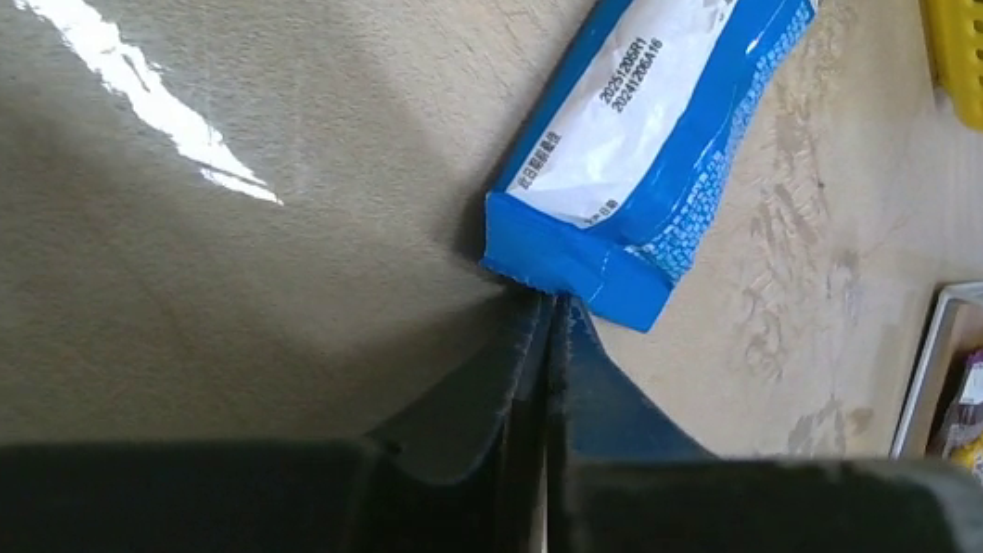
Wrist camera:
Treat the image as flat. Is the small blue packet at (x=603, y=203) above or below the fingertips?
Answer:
above
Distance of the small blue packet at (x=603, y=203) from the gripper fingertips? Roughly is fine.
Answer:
1in
